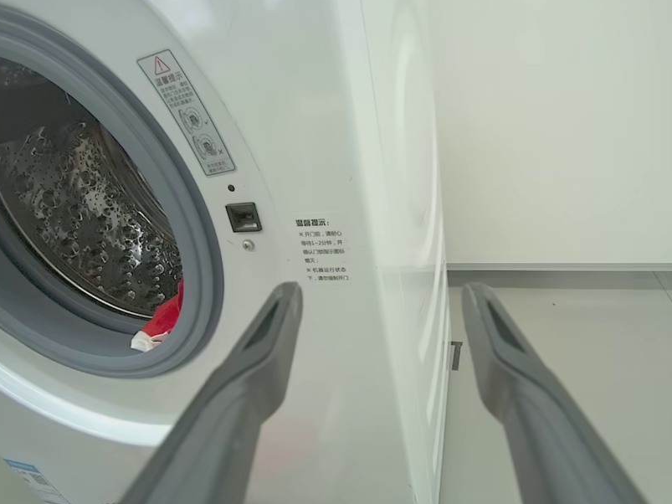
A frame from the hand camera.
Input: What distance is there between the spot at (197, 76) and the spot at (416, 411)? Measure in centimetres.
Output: 32.5 cm
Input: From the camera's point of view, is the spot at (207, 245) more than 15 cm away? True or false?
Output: true
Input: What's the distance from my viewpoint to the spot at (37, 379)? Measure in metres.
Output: 0.484 m
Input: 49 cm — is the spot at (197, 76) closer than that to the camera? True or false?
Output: true
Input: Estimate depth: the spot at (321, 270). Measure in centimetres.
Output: 28.5 cm
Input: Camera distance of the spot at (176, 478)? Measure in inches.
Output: 2.4 in
